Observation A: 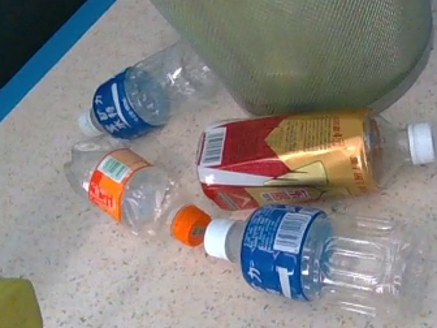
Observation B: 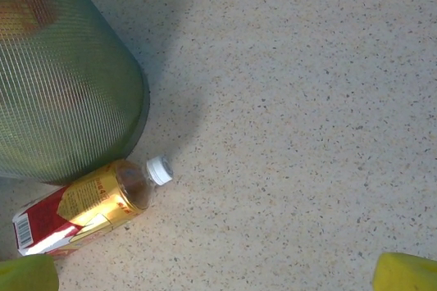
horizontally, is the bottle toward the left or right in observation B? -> left
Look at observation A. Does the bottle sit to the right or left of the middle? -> right
